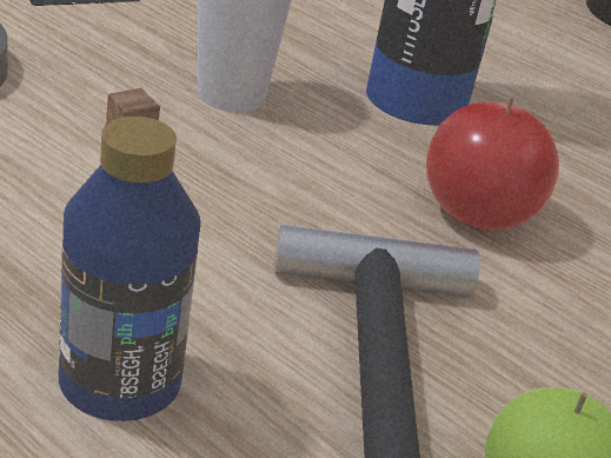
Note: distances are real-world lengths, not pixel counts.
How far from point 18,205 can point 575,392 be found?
323 mm

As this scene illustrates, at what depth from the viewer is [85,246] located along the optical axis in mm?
434

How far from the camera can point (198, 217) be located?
45.9 cm

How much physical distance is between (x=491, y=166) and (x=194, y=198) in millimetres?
175

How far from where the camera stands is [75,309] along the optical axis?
17.95 inches

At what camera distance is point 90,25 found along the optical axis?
801 mm

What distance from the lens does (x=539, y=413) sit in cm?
45.1

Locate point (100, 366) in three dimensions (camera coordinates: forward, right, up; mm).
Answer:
(466, -89, -60)

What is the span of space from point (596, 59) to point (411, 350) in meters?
0.437

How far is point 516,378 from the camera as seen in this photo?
55.0cm

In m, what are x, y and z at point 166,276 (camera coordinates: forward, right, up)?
(0.444, -0.058, -0.020)

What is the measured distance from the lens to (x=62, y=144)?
0.663 metres

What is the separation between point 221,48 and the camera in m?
0.697

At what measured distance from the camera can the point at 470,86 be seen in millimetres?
755

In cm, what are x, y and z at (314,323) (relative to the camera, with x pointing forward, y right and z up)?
(56.1, 0.5, -4.9)
